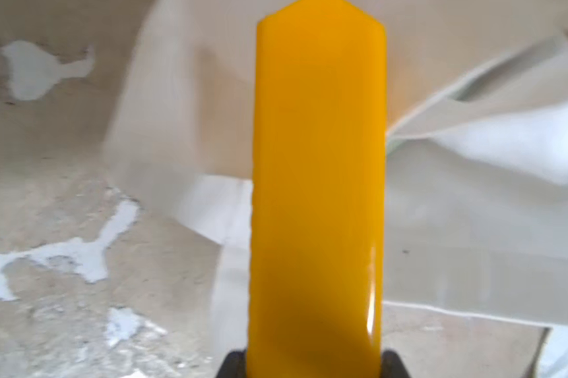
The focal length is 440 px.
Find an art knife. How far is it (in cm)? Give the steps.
Location: (316, 186)
Edge pixels: (251, 259), (382, 261)
Size in pixels = sqrt((382 - 251)**2 + (261 - 259)**2) = 131 px
Physical size ~ 2.4 cm
Distance from the camera = focal length * physical size / size in pixels = 440 * 2.4 / 131 = 8.1 cm
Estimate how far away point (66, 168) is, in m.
0.168
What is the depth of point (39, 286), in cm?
16.6
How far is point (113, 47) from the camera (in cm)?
17.2
